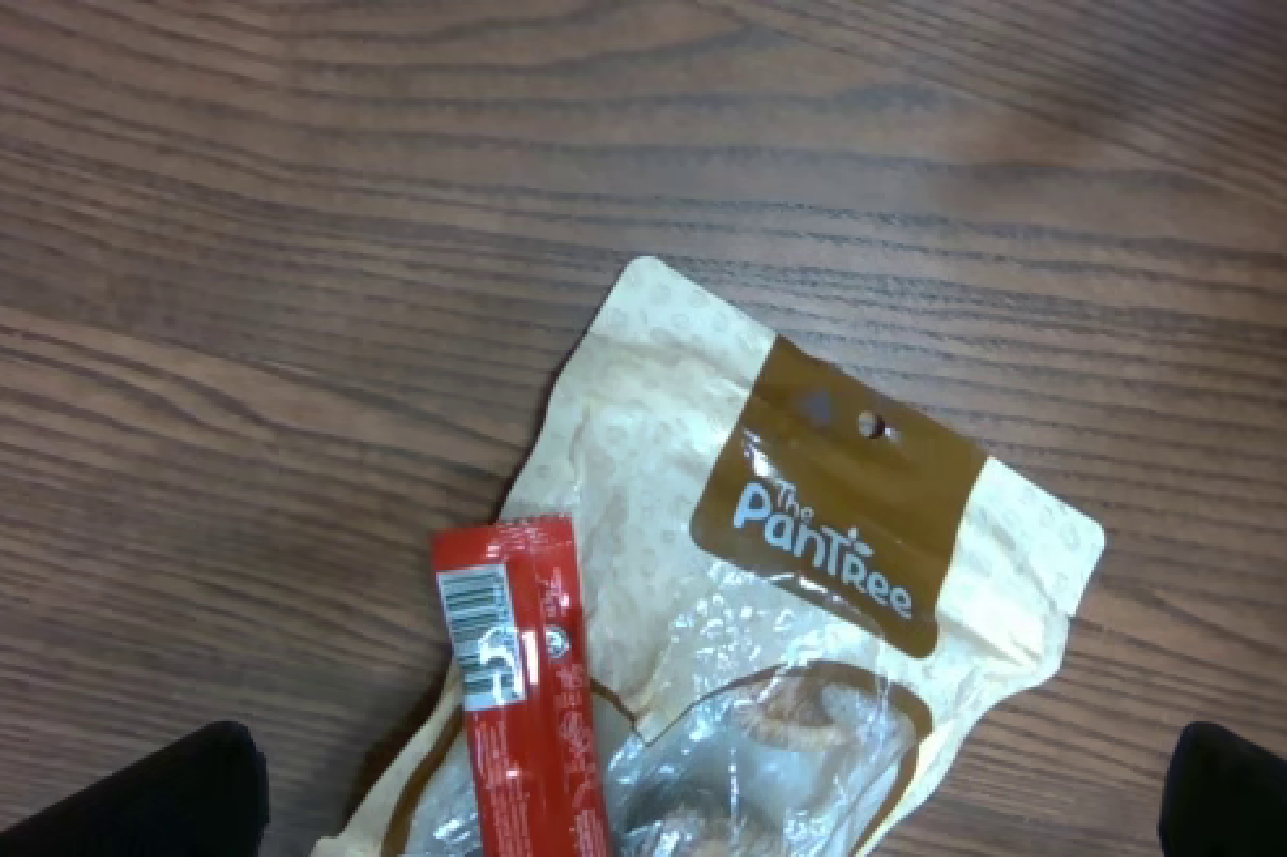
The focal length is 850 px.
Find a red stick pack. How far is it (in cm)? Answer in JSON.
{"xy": [507, 576], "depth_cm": 19.9}
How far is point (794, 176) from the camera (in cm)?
22.9
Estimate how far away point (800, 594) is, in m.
0.20
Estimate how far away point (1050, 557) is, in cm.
23.7
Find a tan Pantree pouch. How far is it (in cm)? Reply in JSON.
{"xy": [839, 570], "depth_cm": 20.7}
